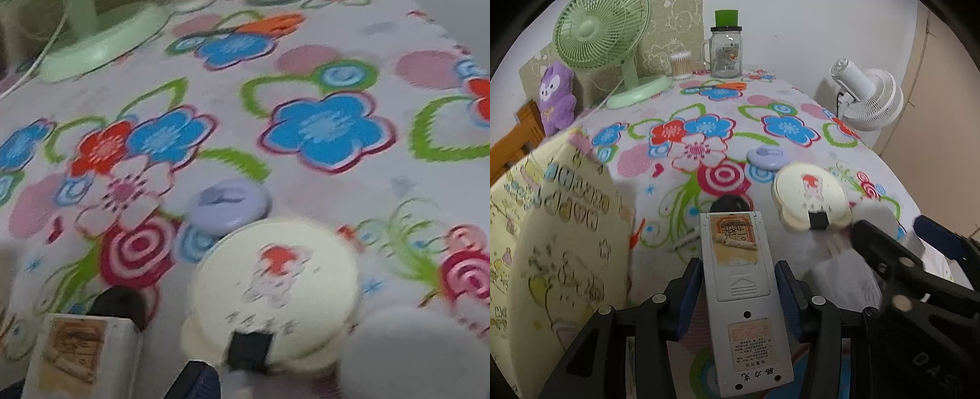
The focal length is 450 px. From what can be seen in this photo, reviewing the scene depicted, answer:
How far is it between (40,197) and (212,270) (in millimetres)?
179

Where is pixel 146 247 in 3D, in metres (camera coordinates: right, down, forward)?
(-0.053, 0.024, 0.237)

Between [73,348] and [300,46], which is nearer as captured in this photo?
[73,348]

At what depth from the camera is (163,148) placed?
0.304 metres

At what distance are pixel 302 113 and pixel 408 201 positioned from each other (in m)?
0.107

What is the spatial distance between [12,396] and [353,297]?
0.151m

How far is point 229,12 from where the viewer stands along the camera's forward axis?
491 mm

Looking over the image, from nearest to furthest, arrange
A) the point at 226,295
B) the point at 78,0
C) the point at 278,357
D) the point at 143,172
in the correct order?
the point at 278,357
the point at 226,295
the point at 143,172
the point at 78,0

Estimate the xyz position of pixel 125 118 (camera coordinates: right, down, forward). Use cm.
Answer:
(-10.1, -6.6, 35.7)

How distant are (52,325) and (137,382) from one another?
0.149 feet

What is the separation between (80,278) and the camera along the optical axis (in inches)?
9.28

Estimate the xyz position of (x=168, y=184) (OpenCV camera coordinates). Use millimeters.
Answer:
(-47, -10, 272)

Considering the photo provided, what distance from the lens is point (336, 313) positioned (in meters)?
0.168

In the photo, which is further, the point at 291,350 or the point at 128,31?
the point at 128,31

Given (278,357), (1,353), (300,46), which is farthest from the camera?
(300,46)

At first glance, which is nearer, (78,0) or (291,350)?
(291,350)

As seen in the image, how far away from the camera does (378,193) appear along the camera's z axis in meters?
0.219

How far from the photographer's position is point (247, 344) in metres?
0.168

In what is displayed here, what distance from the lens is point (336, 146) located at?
0.255 metres

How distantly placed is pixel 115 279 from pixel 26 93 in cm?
38.9

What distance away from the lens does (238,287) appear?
0.189 meters

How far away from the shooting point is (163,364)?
18.2 cm

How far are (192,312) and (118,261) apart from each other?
69 millimetres
